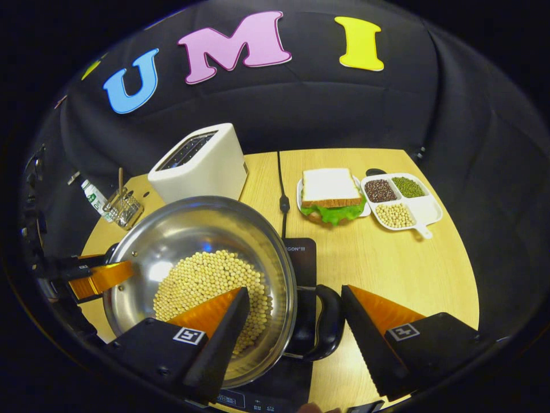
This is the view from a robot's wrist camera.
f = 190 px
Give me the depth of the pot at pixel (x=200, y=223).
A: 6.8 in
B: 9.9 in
B: 9.9 in
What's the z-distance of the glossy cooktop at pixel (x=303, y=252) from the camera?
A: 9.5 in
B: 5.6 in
A: 9.5 in
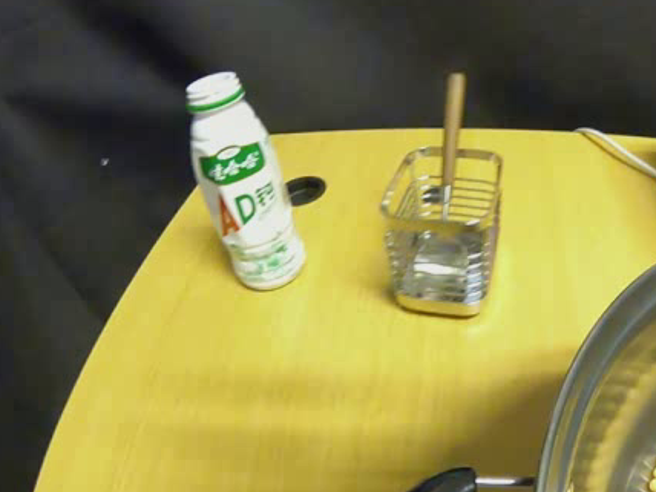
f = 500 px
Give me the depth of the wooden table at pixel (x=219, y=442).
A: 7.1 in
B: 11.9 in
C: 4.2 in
B: 11.9 in
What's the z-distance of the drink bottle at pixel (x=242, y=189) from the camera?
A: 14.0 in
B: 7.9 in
A: 14.0 in
